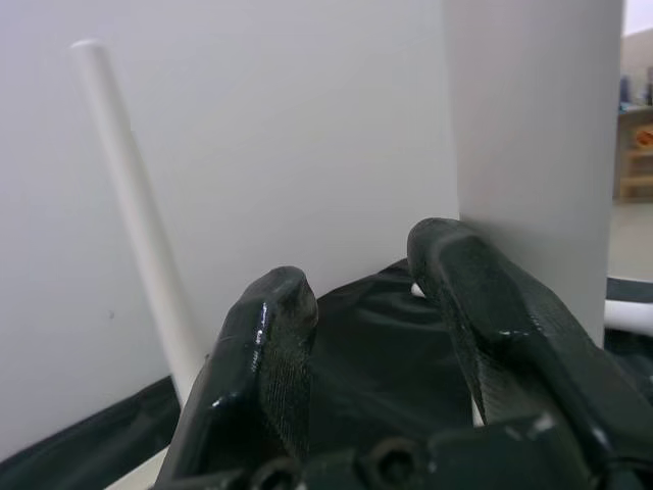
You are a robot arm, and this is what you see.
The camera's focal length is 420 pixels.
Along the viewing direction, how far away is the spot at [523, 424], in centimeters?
6.0 cm or so.
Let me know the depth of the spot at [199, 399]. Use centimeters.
Approximately 6.5 cm.
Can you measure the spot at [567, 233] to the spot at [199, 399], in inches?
It comes to 3.0 in.
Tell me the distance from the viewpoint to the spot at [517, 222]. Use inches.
3.4 in or so.
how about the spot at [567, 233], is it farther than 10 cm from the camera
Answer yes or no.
no
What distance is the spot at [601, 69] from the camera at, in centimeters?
Close to 7.2 cm.
